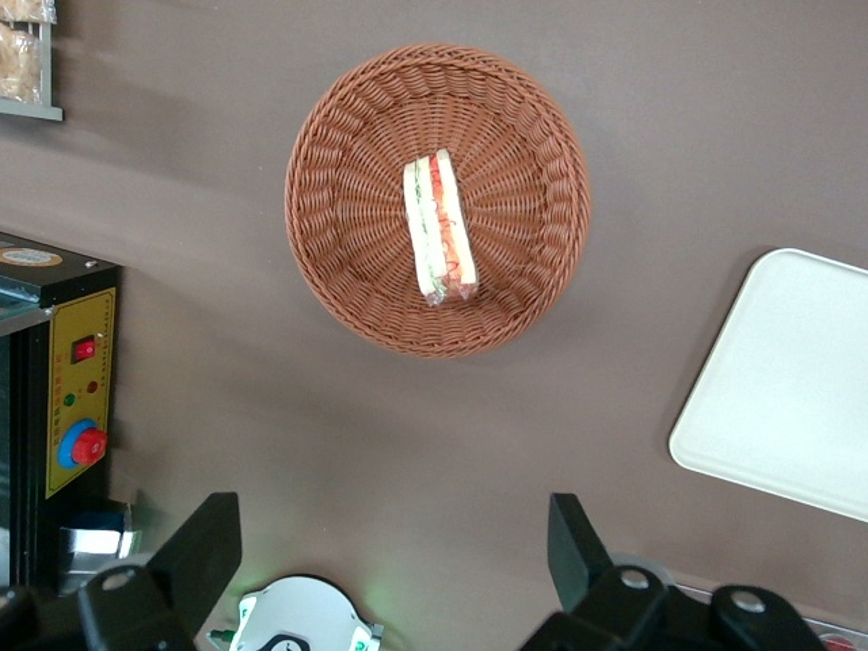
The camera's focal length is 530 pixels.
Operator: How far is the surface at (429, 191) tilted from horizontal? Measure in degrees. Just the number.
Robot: 46
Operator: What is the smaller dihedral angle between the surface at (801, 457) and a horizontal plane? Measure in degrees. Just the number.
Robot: 1
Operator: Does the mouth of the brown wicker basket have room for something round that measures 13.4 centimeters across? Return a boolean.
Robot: True
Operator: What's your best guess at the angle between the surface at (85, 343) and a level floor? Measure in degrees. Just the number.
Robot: 87
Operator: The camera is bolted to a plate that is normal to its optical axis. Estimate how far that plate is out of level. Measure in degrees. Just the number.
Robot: 18
